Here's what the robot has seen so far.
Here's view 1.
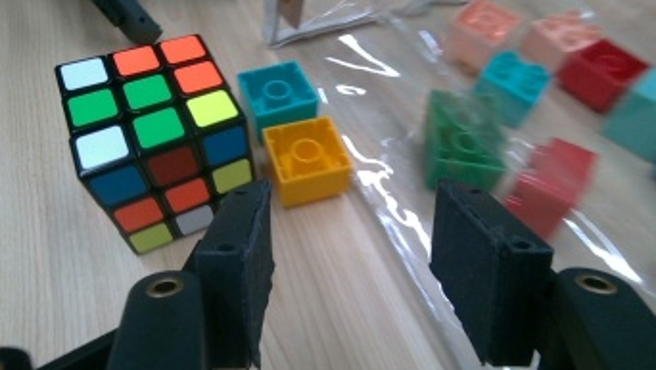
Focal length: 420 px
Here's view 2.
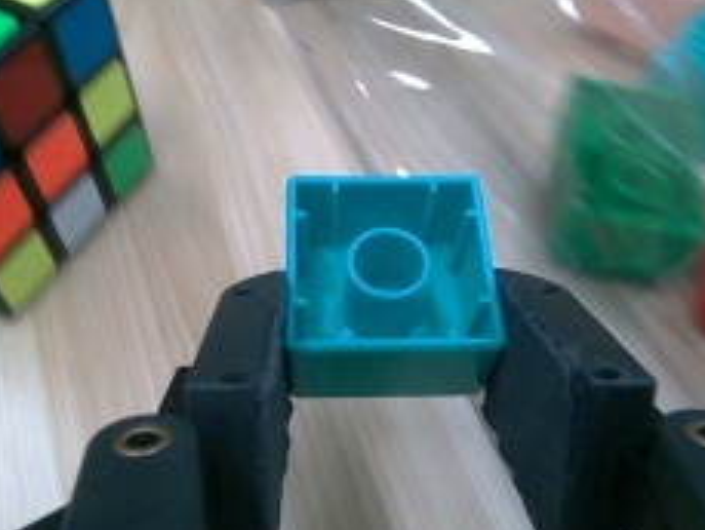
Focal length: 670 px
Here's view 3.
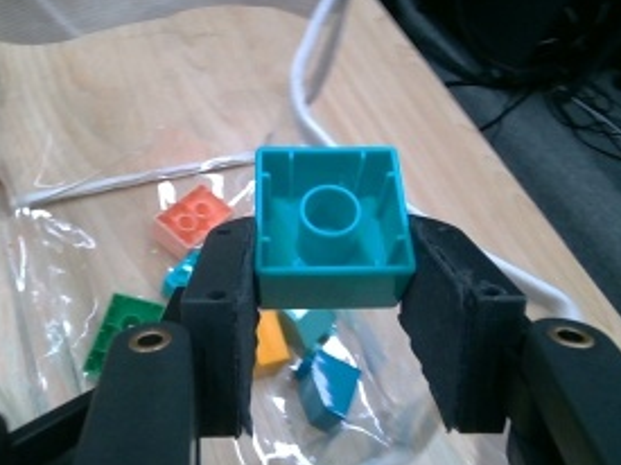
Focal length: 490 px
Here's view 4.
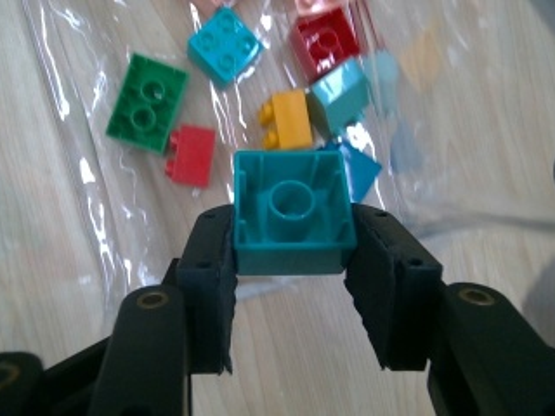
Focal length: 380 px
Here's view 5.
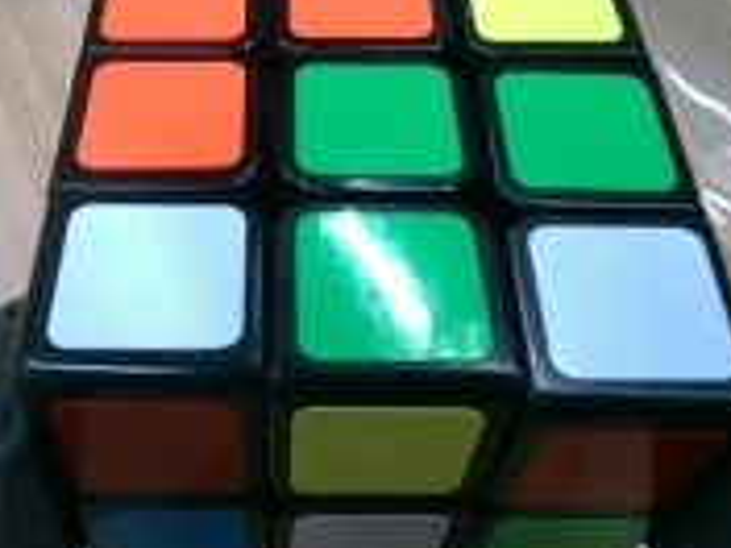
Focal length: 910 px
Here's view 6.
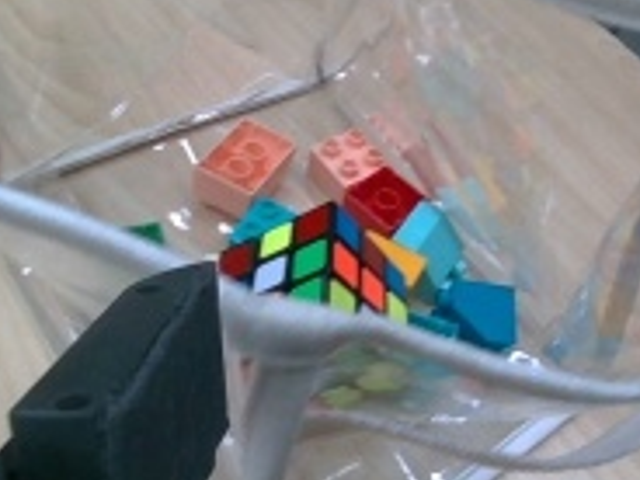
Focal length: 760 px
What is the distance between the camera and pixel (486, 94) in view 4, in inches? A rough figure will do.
11 inches
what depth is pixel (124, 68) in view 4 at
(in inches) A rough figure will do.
9 inches
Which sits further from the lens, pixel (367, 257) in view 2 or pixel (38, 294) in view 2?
pixel (38, 294) in view 2
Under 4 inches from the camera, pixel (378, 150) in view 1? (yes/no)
no
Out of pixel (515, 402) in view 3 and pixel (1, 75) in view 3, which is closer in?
pixel (515, 402) in view 3
